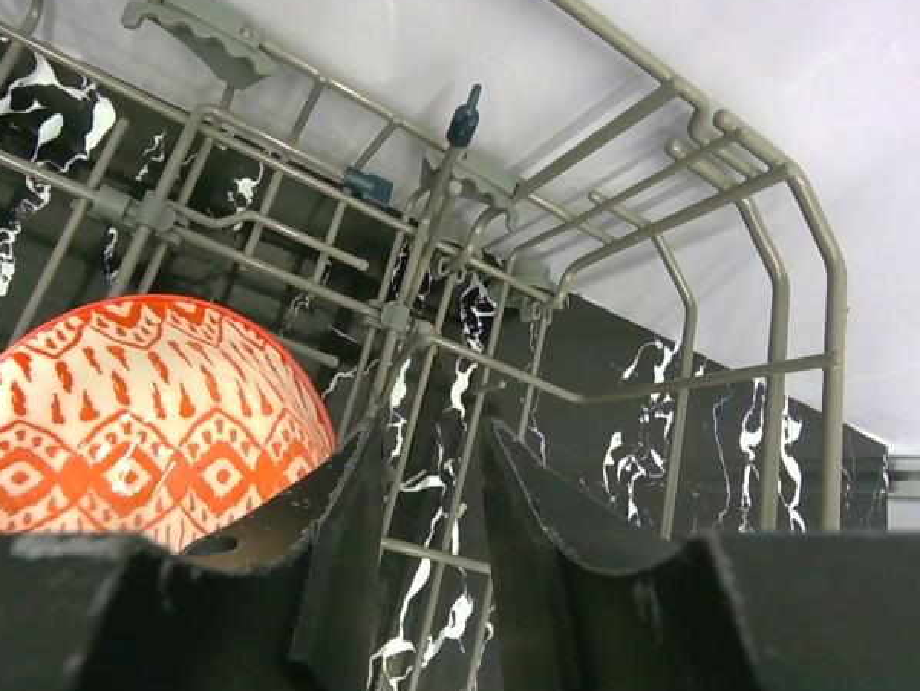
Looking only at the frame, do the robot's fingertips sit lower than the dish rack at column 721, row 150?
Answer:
Yes
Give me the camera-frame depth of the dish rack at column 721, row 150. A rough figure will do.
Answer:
0.20 m
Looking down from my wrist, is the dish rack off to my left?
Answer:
No
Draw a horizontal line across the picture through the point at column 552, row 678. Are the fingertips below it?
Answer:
No
